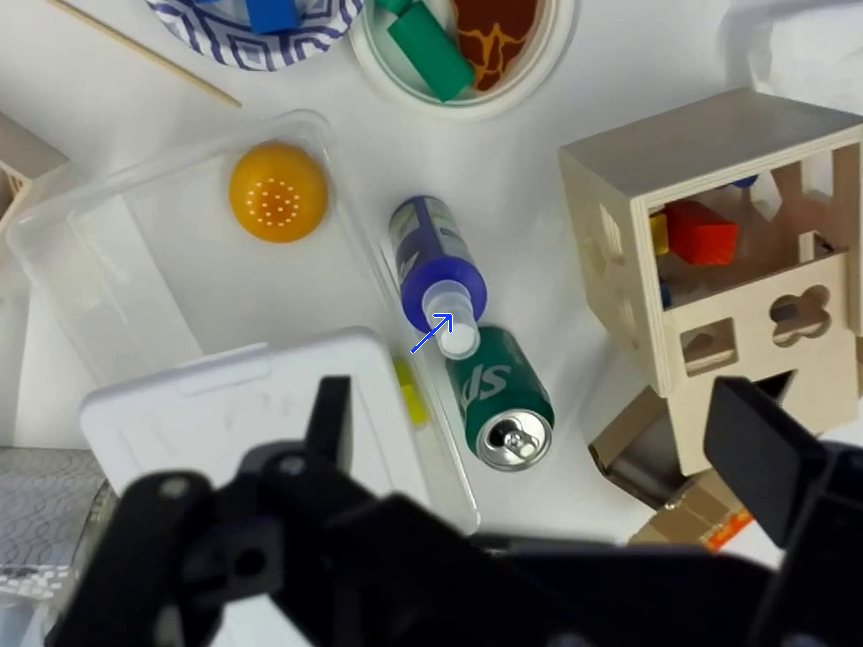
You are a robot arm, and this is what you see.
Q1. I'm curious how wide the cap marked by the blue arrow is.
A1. 2.4 centimeters

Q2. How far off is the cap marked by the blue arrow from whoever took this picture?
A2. 34.7 centimeters

